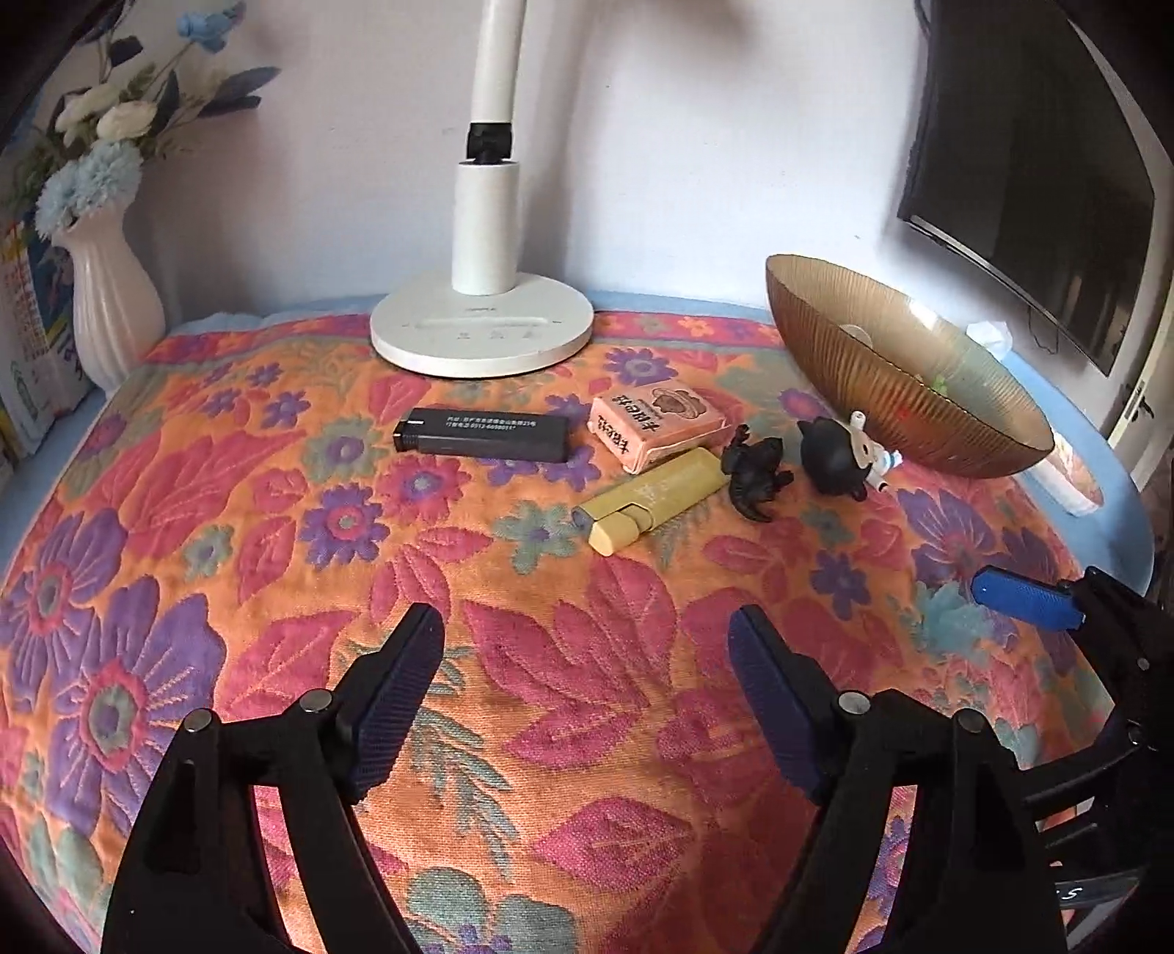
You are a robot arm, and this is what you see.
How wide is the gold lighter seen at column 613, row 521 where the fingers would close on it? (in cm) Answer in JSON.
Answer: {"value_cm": 2.2}
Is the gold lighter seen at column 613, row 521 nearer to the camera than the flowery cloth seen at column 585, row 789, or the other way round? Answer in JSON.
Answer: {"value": "flowery cloth"}
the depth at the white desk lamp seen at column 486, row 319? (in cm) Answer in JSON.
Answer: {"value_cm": 27.7}
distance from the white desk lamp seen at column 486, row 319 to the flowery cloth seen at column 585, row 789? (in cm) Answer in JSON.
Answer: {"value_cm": 26.7}
